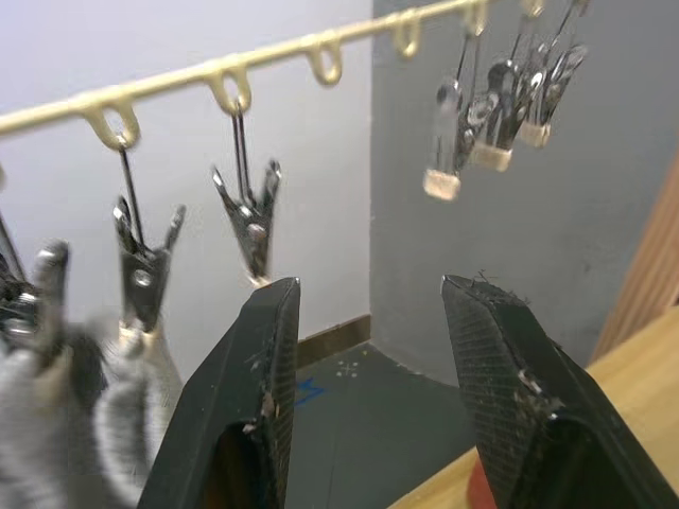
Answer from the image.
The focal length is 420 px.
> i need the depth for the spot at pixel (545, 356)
67 mm.
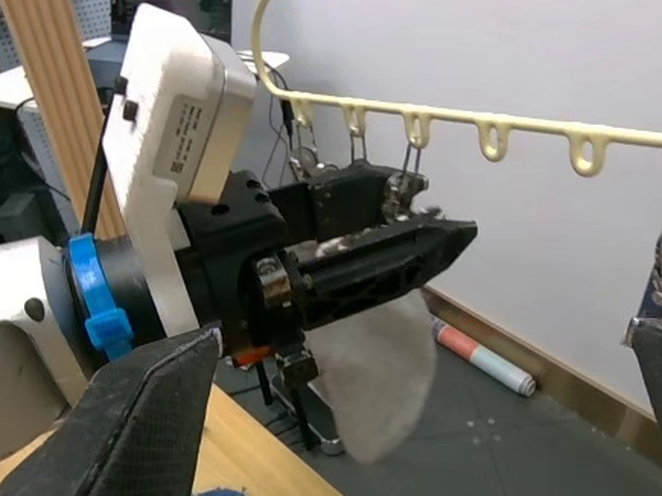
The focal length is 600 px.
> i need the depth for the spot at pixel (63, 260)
189 mm.
